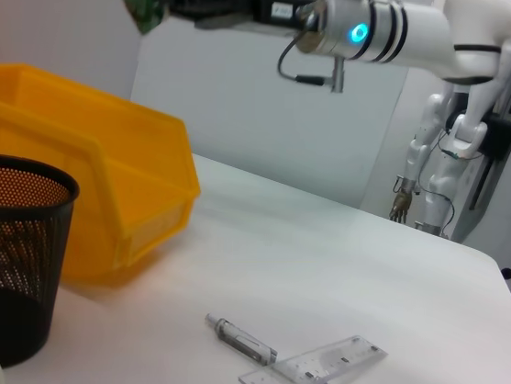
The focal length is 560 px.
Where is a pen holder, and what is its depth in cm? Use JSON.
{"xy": [5, 265], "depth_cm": 31.2}
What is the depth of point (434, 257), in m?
0.716
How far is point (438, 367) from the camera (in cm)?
46.8
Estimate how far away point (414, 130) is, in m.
2.540
